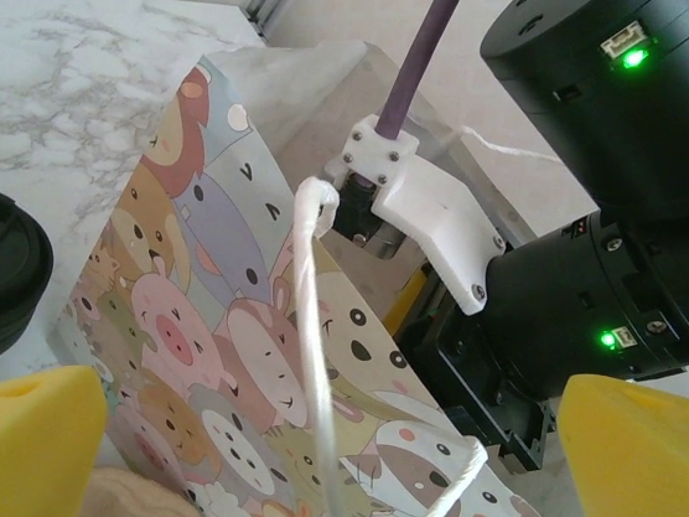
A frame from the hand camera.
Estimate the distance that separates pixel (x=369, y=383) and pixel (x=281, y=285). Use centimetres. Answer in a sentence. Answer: A string stretched from pixel (x=369, y=383) to pixel (x=281, y=285) would measure 4.4 cm.
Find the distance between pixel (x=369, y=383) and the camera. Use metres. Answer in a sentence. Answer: Seen from the camera, pixel (x=369, y=383) lies at a depth of 0.163 m.
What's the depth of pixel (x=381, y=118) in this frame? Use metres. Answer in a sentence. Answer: Pixel (x=381, y=118) has a depth from the camera of 0.161 m.
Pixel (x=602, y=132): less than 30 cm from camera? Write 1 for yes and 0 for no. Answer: 1
